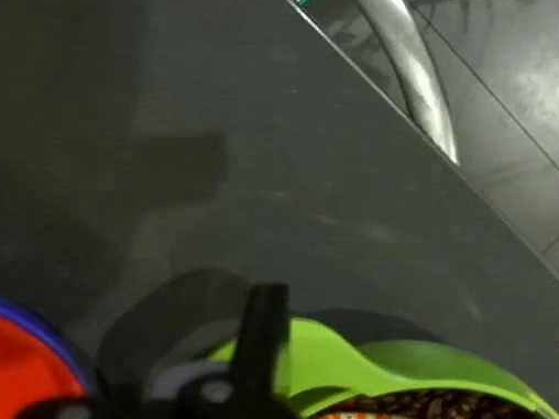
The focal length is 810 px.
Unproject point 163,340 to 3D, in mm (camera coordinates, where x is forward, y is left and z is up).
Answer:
(404, 56, -65)

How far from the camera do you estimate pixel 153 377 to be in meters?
0.411

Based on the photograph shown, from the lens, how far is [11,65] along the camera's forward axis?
355 mm

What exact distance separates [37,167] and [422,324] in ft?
0.665

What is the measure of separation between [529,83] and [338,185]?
1193 millimetres

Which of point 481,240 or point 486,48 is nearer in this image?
point 481,240

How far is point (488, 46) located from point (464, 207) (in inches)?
44.00

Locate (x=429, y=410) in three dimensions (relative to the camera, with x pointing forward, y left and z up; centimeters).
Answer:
(39.0, -7.4, -9.9)

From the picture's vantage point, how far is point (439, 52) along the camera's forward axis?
1.429 meters

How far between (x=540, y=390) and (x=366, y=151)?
18.1 centimetres

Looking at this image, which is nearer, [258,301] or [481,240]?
[258,301]

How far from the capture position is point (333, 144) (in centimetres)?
38.0

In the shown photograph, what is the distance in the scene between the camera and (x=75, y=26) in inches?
13.84

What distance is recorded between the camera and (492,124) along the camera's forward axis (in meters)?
1.493

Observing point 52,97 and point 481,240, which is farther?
point 481,240

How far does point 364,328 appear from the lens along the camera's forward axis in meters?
0.414

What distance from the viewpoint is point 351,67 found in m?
0.368

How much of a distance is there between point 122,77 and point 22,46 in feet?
0.136

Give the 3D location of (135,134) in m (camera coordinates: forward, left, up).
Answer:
(0.370, 0.063, 0.033)

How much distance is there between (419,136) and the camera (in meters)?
0.382

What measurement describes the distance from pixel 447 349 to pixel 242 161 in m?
0.128

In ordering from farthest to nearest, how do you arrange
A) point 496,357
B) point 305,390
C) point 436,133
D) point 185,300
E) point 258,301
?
1. point 436,133
2. point 496,357
3. point 185,300
4. point 305,390
5. point 258,301

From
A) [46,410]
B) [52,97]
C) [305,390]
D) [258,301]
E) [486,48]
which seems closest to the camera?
[46,410]
